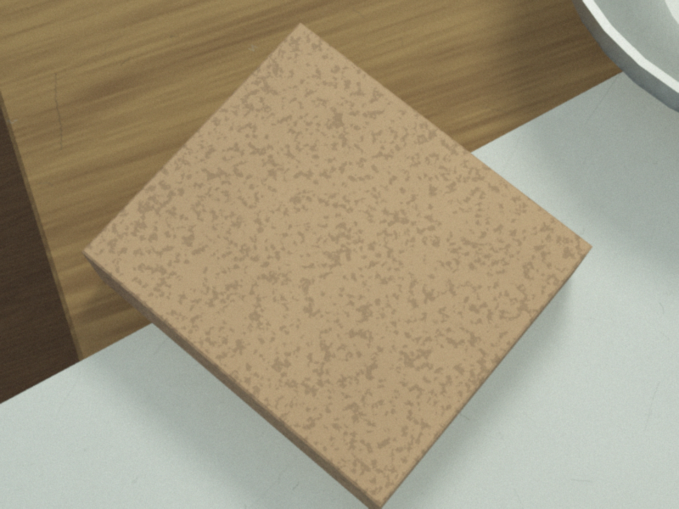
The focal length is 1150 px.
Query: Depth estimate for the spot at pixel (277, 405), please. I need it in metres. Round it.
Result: 0.36 m
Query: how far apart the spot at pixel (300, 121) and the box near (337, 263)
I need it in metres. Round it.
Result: 0.05 m
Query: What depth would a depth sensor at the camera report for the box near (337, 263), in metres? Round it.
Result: 0.38 m
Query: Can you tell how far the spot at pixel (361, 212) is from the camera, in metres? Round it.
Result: 0.38 m
